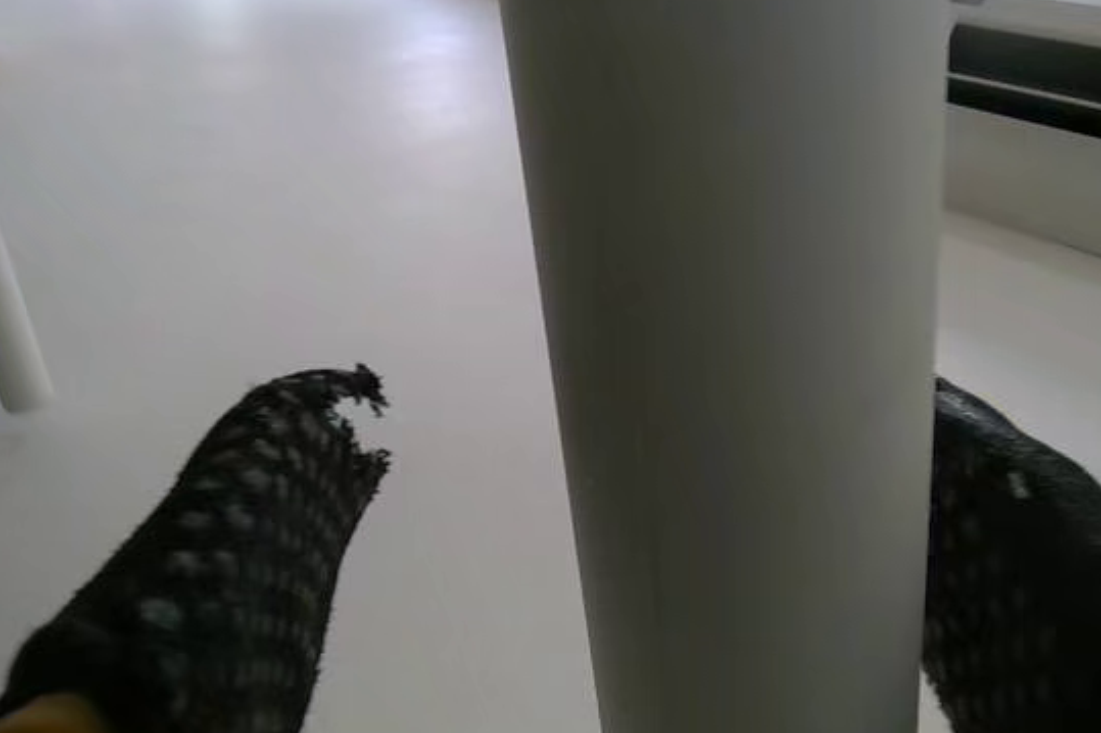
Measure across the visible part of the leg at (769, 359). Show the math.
Physical size ≈ 3.3 cm
Edges: (550, 359), (934, 359)
Apparent size = 934 − 550 = 384 px
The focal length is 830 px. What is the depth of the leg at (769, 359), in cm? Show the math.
Depth = focal length × physical size / apparent size = 830 × 3.3 / 384 = 7.1 cm
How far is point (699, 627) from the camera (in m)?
0.075
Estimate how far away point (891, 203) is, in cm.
6.3
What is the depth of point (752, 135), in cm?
6.3
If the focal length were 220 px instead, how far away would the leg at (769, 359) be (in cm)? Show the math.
Depth = focal length × physical size / apparent size = 220 × 3.3 / 384 = 1.9 cm
